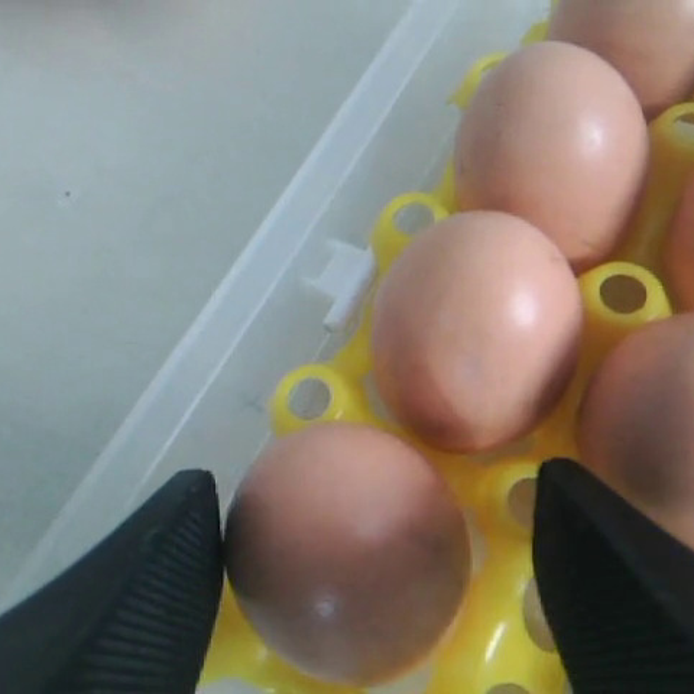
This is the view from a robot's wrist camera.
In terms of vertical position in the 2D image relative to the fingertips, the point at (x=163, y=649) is further down.
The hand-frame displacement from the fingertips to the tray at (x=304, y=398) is 1.5 centimetres to the left, 0.2 centimetres up and 4.1 centimetres forward.
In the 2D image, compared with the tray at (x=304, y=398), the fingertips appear lower.
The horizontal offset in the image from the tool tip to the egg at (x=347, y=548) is 0.5 centimetres to the left.
